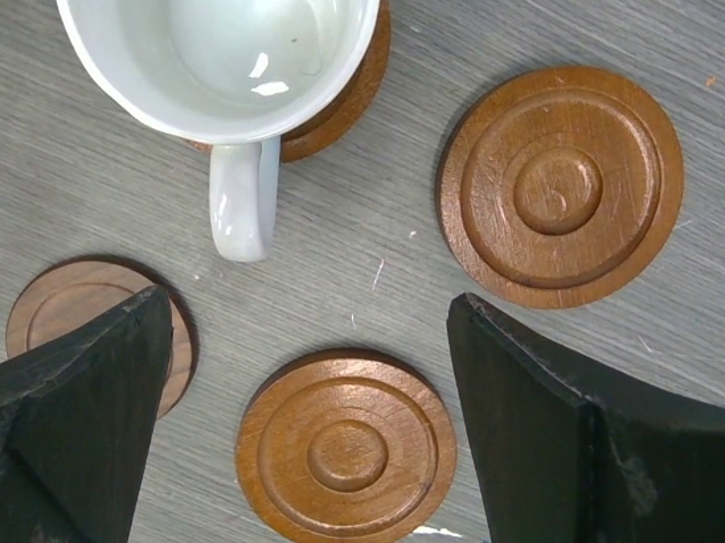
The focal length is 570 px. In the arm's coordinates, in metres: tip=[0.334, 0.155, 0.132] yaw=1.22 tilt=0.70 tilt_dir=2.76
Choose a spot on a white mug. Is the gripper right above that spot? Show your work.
White mug: at (217, 16)
Where the gripper would land: (305, 227)
Offset right in the image ≈ -0.036 m
Offset up in the image ≈ 0.091 m
Image right, in the arm's axes = (cos(yaw), sin(yaw)) = (cos(1.22), sin(1.22)) = (0.344, 0.939)
Image up, in the arm's axes = (-sin(yaw), cos(yaw)) = (-0.939, 0.344)
Move = offset right * image right + offset up * image up = -0.036 * (0.344, 0.939) + 0.091 * (-0.939, 0.344) = (-0.098, -0.002) m
Goal = tip + move = (0.334, 0.155) + (-0.098, -0.002) = (0.236, 0.153) m
Length of the move = sqrt((-0.098)^2 + (-0.002)^2) = 0.098 m
Lined up (within 0.02 m)? 0.098 >= 0.02, so no
